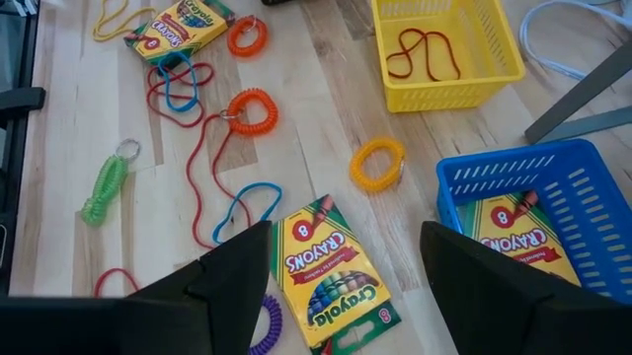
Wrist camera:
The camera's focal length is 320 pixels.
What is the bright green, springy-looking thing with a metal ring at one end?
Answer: A coiled plastic key ring
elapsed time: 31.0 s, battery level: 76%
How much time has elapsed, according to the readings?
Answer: The elapsed time is 31.0 s.
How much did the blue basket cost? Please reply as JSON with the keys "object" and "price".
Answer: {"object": "blue basket", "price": "can't tell from the photo"}
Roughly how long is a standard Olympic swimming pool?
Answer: An Olympic swimming pool is 50 metres long.
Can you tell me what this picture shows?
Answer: A gripper is held over a wooden surface scattered with Crayola crayon boxes, coiled plastic wristbands and colourful cords, with a yellow and a blue plastic basket nearby.
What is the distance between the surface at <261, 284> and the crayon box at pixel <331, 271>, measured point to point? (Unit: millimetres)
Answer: 167 mm
